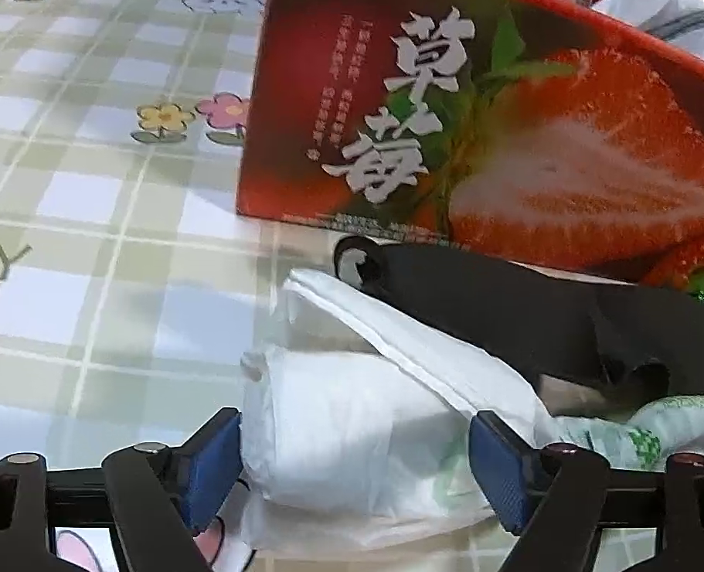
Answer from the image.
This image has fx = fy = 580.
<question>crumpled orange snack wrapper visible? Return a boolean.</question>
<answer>False</answer>
<question>Give a pixel on a red strawberry-printed cardboard box, and its distance along the optical axis in inches.</question>
<answer>x=522, y=134, 8.5 in</answer>
